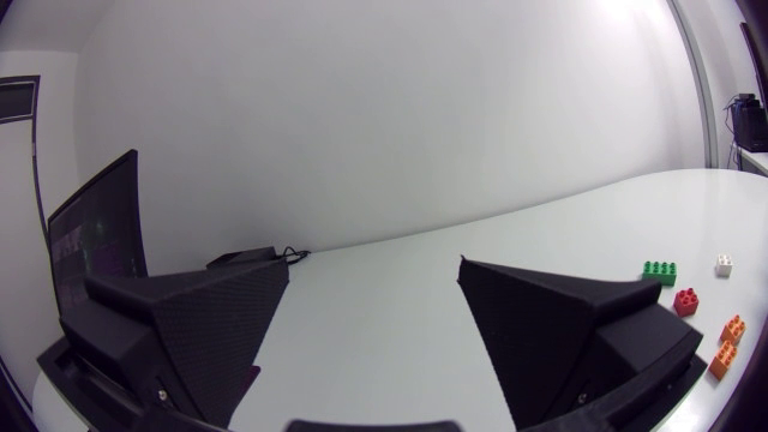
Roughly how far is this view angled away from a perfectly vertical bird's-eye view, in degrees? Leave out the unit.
77
